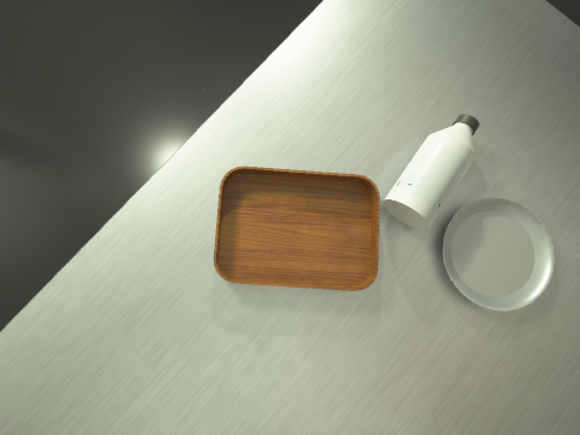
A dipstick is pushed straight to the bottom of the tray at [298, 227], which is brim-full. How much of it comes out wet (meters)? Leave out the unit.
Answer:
0.026
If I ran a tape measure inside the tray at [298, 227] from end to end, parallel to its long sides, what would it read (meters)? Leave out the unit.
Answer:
0.202
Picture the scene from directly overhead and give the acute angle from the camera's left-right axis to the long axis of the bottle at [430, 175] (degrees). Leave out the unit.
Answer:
54
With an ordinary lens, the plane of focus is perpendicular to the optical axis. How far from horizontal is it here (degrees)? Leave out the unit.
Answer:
9
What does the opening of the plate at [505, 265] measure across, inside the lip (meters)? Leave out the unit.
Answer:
0.149
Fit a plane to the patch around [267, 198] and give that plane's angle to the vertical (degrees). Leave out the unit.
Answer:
90
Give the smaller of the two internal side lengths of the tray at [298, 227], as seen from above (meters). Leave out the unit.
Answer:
0.144
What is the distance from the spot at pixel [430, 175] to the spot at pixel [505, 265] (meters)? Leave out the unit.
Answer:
0.175
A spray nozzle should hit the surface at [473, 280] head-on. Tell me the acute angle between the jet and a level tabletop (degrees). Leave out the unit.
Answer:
89
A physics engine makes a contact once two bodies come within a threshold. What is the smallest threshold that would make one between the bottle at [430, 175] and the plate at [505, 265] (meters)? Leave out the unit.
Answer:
0.027
